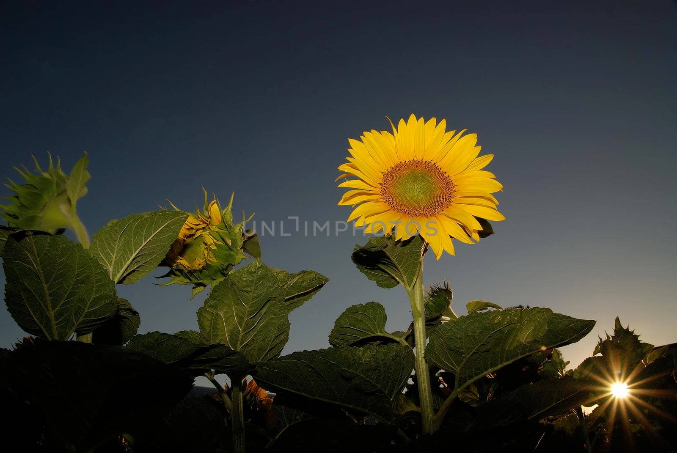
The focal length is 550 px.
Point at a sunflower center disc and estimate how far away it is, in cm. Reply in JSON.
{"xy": [417, 188], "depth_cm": 75.9}
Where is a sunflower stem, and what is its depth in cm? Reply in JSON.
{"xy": [422, 351], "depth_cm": 55.4}
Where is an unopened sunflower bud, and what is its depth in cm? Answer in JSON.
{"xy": [208, 247], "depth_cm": 62.7}
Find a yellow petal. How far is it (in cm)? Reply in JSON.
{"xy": [483, 212], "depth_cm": 69.5}
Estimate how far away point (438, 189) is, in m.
0.77
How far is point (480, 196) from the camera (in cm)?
72.3
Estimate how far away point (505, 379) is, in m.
0.71
